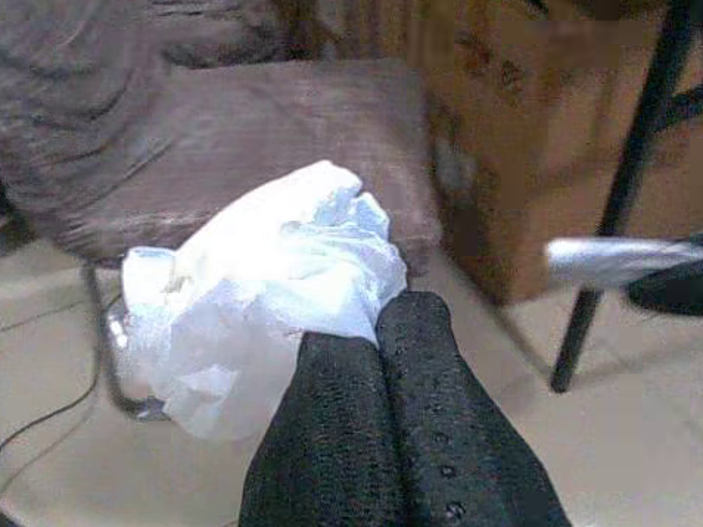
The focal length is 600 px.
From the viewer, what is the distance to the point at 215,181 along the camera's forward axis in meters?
0.665

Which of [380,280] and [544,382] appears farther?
[544,382]

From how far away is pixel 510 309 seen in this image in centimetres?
102.8

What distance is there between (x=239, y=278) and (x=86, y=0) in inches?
28.41

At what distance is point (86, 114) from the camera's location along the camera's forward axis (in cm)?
66.0

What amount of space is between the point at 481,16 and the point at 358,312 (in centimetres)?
82.9

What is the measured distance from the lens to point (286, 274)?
0.100 metres

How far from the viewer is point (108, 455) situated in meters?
0.861

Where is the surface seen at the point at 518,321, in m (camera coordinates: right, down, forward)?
(0.274, 0.097, 1.011)

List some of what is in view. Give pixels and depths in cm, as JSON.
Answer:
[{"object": "crumpled white tissue", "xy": [261, 289], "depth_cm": 9.9}]

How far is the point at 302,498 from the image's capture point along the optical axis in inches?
2.33

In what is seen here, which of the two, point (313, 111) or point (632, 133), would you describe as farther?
point (313, 111)

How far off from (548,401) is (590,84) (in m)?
0.451

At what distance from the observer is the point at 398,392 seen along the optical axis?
7.2cm

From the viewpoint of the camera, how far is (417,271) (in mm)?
640

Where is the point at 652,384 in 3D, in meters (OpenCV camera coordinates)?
(0.450, 0.183, 0.925)

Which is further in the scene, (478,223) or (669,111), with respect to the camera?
(478,223)

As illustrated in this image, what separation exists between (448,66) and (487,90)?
9.1cm
